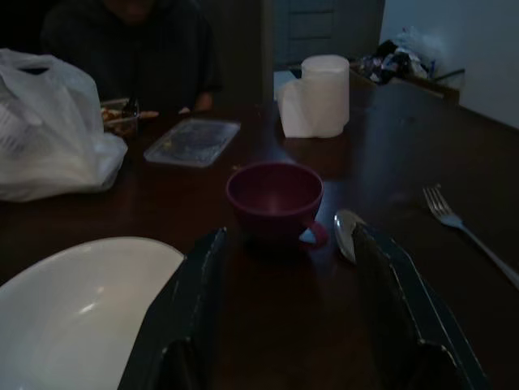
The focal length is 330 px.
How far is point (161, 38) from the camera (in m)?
0.834
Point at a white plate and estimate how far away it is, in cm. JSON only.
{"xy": [73, 310], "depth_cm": 26.4}
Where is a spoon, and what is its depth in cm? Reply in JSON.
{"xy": [346, 219], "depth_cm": 33.6}
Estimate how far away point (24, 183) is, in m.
0.399
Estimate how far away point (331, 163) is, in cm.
48.3
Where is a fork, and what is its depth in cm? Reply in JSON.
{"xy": [439, 206], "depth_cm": 38.7}
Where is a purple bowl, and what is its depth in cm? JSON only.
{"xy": [274, 198], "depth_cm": 35.8}
